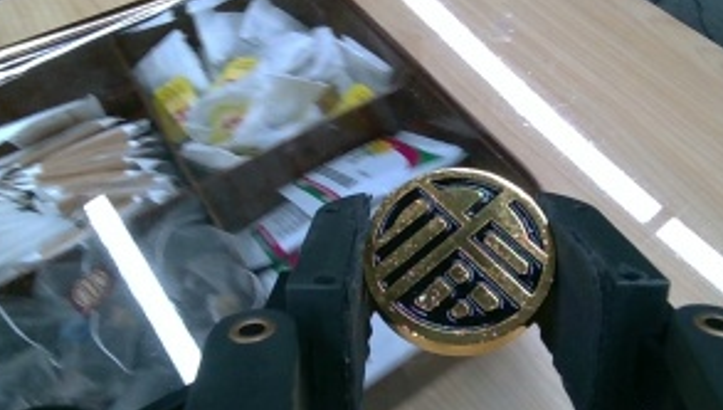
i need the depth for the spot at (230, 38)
It's about 32.5 cm away.
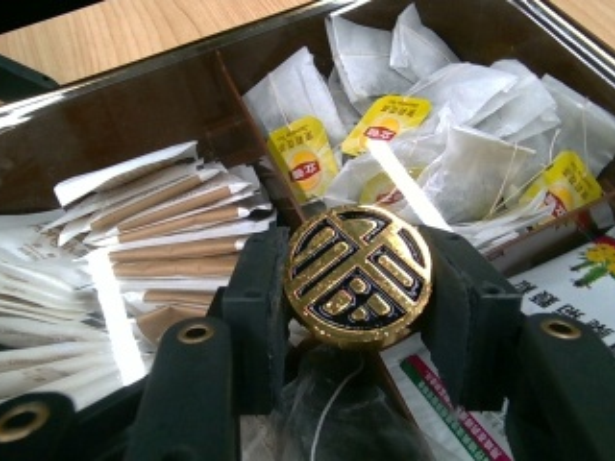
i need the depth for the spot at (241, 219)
It's about 14.9 cm away.
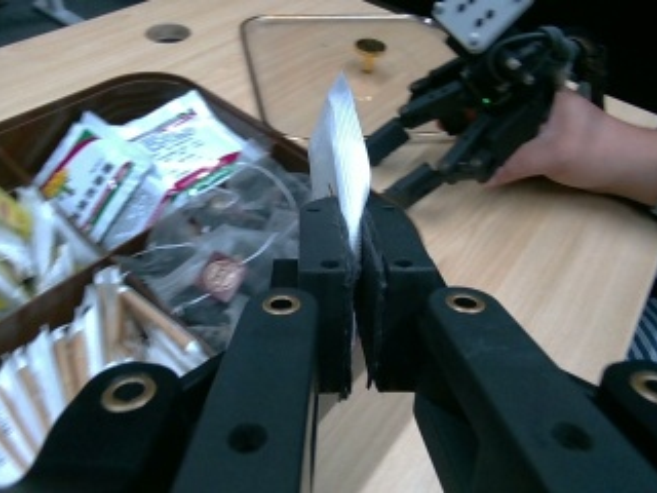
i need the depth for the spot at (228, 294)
It's about 21.0 cm away.
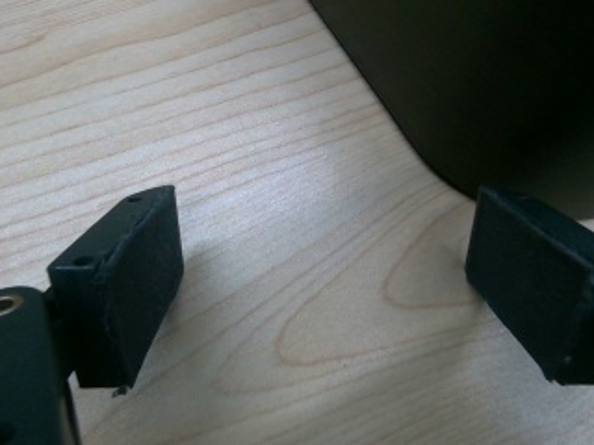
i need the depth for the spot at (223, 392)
It's about 8.9 cm away.
